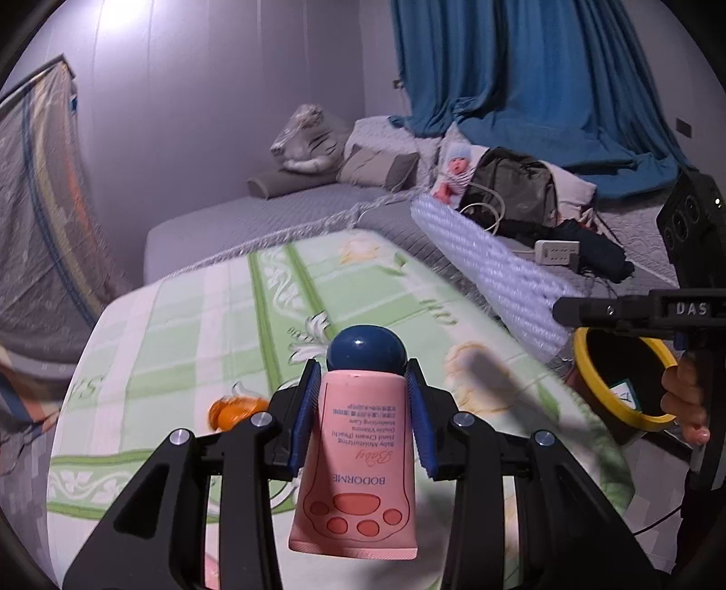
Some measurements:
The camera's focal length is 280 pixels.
1. Checking: how far is pixel <498, 225> from my camera right now? Measure in cm. A rough figure will do.
about 95 centimeters
2. Checking: how far is pixel <522, 508> from my camera right now? Measure in cm. A rough figure will do.
about 5 centimeters
3. Checking: how far is pixel <563, 331> from my camera right now? Measure in cm. A rough figure will do.
about 14 centimeters
4. Checking: how far is pixel <381, 485> from my camera right now? Measure in cm. A rough figure will do.
about 8 centimeters
5. Checking: how far is pixel <228, 113> from my camera right now? Measure in cm. A rough figure will do.
about 142 centimeters
6. Checking: how far is pixel <367, 415> from my camera right now? Measure in cm. A rough figure will do.
about 9 centimeters
7. How far from the camera would you say pixel <134, 376> is? Measure in cm. A rough figure will do.
about 30 centimeters
8. Next, the distance between pixel <228, 113> and pixel <381, 485>. Measure in cm. A rough figure will do.
about 207 centimeters
